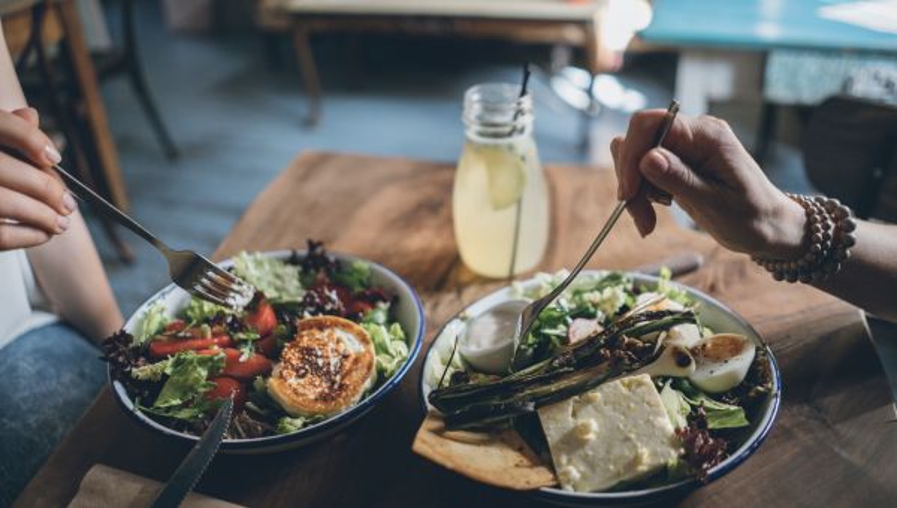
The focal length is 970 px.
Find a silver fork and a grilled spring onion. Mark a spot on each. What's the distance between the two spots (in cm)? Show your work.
Silver fork: at (580, 265), depth: about 62.2 cm
Grilled spring onion: at (556, 374), depth: about 58.8 cm
Gap in the image plane: about 6.9 cm
Depth gap = 62.2 - 58.8 = 3.4 cm
Straight-line distance = sqrt(gap in the image plane^2 + depth gap^2) = sqrt(6.9^2 + 3.4^2) = 7.7 cm
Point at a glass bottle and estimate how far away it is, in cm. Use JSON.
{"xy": [500, 184], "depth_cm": 73.7}
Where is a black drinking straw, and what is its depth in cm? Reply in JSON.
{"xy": [521, 197], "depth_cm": 74.3}
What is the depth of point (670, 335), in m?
0.61
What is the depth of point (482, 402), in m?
0.58
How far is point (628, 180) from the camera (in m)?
0.64
